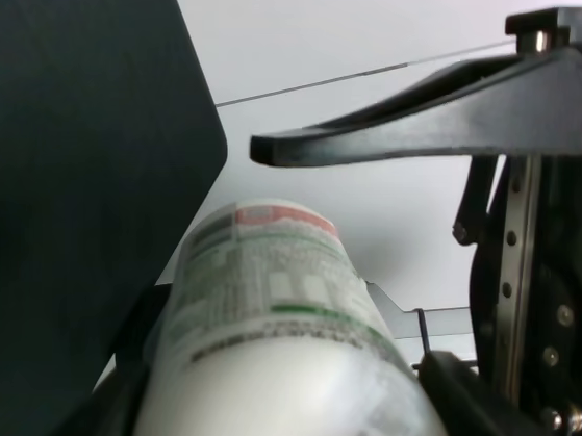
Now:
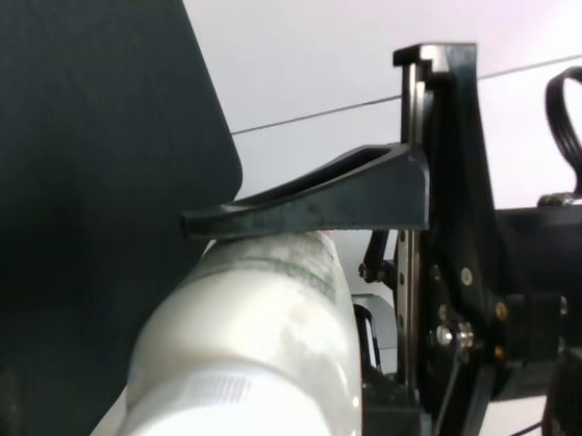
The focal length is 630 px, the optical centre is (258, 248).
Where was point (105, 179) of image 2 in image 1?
[76, 156]
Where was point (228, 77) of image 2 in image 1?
[211, 44]
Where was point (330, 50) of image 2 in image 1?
[321, 14]
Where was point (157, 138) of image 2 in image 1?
[134, 111]
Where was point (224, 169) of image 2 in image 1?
[208, 144]
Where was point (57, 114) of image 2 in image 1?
[20, 84]
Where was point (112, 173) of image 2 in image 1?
[85, 149]
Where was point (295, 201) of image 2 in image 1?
moved
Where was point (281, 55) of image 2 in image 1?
[268, 20]
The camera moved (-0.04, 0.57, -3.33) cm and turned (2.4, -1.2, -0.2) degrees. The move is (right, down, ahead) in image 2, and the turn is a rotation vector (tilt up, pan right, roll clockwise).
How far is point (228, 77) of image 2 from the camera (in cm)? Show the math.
Match in image 1: (211, 44)
Lens distortion: small
Without the rotation = (211, 44) rotated by (-2.4, 1.2, 0.2) degrees = (225, 73)
Disparity in y = 73 - 77 = -4 px, too small to triangulate
Depth by eye ≈ 56.3 cm
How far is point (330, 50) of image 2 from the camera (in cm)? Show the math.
Match in image 1: (321, 14)
Lens distortion: small
Without the rotation = (321, 14) rotated by (-2.4, 1.2, 0.2) degrees = (334, 43)
Disparity in y = 43 - 50 = -7 px, too small to triangulate
Depth by eye ≈ 53.3 cm
